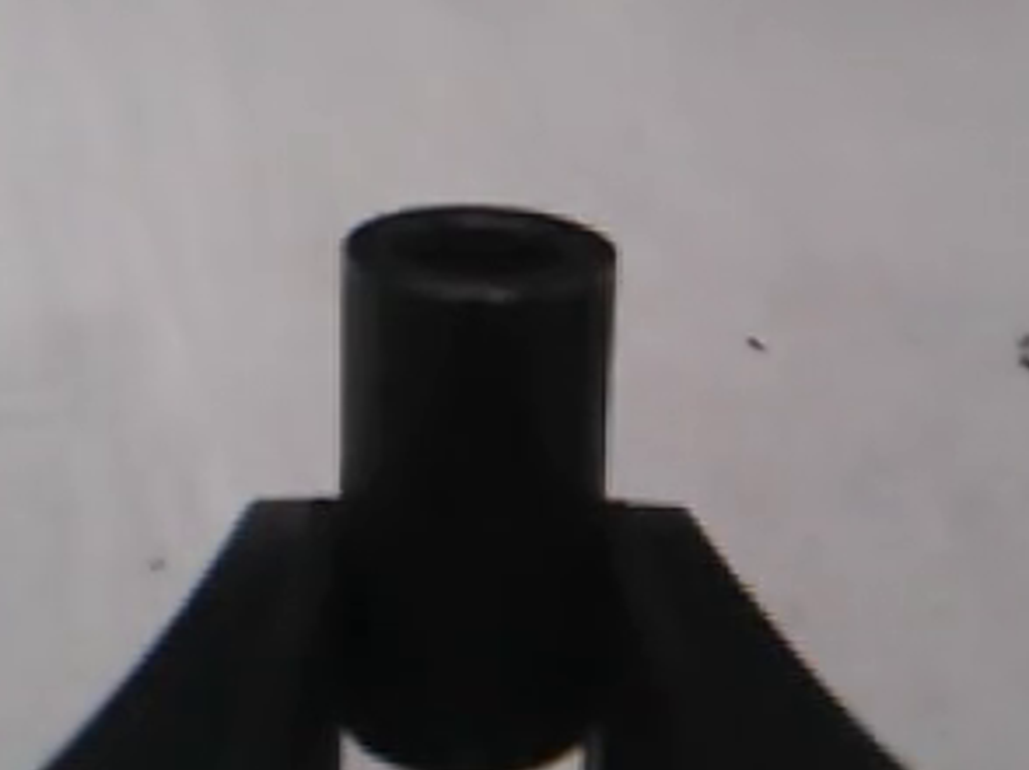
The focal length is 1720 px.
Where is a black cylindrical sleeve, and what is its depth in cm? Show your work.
Pixel: (481, 446)
Edges: (341, 493), (603, 493)
Size in pixels = 603 − 341 = 262 px
Physical size ≈ 1.7 cm
Depth = focal length × physical size / size in pixels = 1720 × 1.7 / 262 = 11.2 cm
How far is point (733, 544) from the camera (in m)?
0.338
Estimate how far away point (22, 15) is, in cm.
34.2
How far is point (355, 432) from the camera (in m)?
0.113
